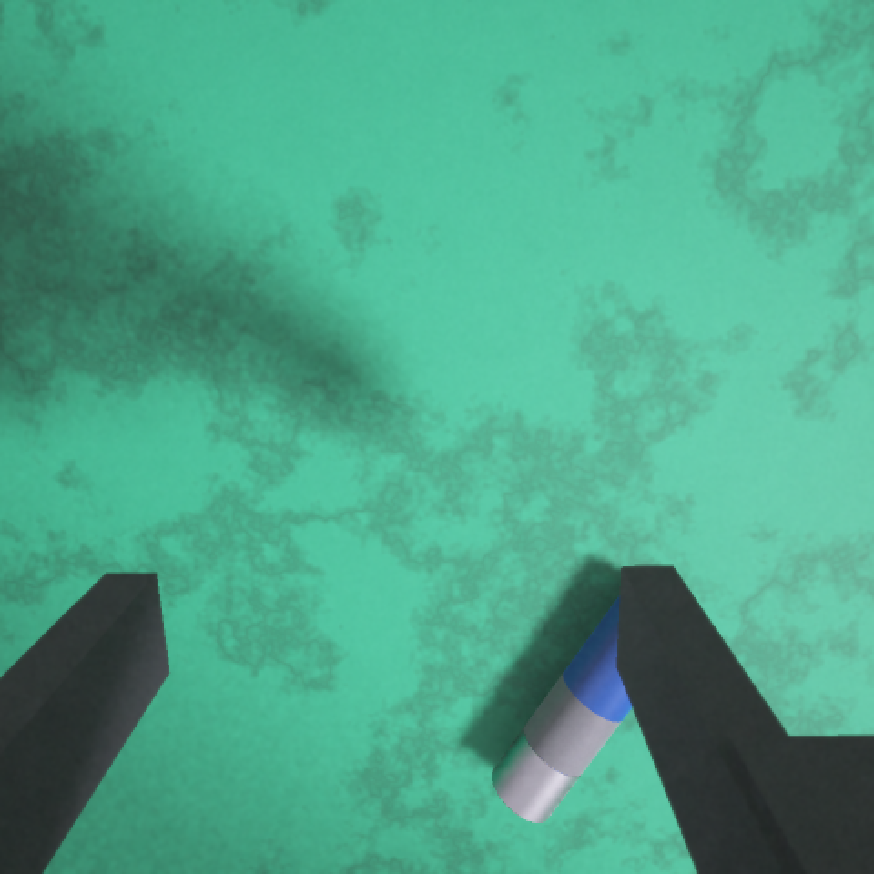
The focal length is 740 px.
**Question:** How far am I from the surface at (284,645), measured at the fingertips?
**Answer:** 9.0 cm

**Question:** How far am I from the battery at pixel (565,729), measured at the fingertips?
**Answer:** 8.4 cm

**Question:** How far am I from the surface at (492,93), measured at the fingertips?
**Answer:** 11.9 cm

